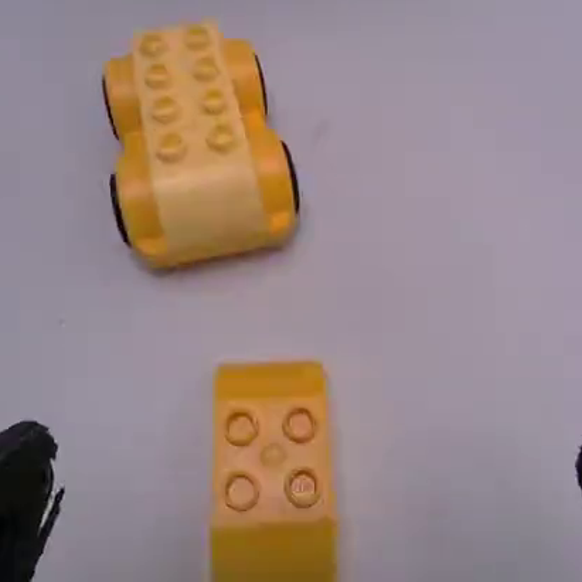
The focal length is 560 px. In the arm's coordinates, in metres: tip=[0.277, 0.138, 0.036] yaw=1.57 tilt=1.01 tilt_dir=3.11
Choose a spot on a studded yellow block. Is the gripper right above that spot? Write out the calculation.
Studded yellow block: pixel (275, 503)
Going straight down, the gripper lands at: (310, 496)
Gap right in the image ≈ -0.009 m
Gap up in the image ≈ -0.001 m
Image right, in the arm's axes = (cos(yaw), sin(yaw)) = (cos(1.57), sin(1.57)) = (0.001, 1.000)
Image up, in the arm's axes = (-sin(yaw), cos(yaw)) = (-1.000, 0.001)
Move = gap right × image right + gap up × image up = -0.009 × (0.001, 1.000) + (-0.001) × (-1.000, 0.001) = (0.001, -0.009) m
Target = tip + move = (0.277, 0.138) + (0.001, -0.009) = (0.278, 0.129) m
Length of the move = √(0.001² + (-0.009)²) = 0.009 m
Lined up (within 0.02 m)? 0.009 < 0.02, so yes
